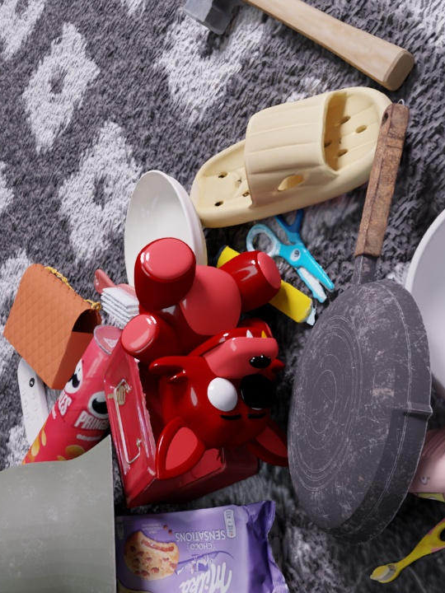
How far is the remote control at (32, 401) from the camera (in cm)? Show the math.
Opposite edges: (20, 357), (31, 444)
Actual size parallel to the image plane: about 11.8 cm
Size in pixels = sqrt((31 - 20)^2 + (444 - 357)^2) = 88 px
Focal length: about 760 px
Depth = focal length * actual size / size in pixels = 760 * 11.8 / 88 = 101.9 cm
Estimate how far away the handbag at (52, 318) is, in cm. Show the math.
Opposite edges: (65, 277), (21, 357)
Actual size parallel to the image plane: about 11.7 cm
Size in pixels = sqrt((65 - 21)^2 + (357 - 277)^2) = 91 px
Depth = focal length * actual size / size in pixels = 760 * 11.7 / 91 = 97.7 cm
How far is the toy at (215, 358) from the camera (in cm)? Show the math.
Opposite edges: (174, 237), (174, 478)
Actual size parallel to the image plane: about 21.2 cm
Size in pixels = 478 - 237 = 241 px
Depth = focal length * actual size / size in pixels = 760 * 21.2 / 241 = 66.9 cm
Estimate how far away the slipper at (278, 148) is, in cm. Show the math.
Opposite edges: (193, 182), (378, 133)
Actual size parallel to the image plane: about 18.5 cm
Size in pixels = sqrt((378 - 193)^2 + (182 - 133)^2) = 191 px
Depth = focal length * actual size / size in pixels = 760 * 18.5 / 191 = 73.6 cm
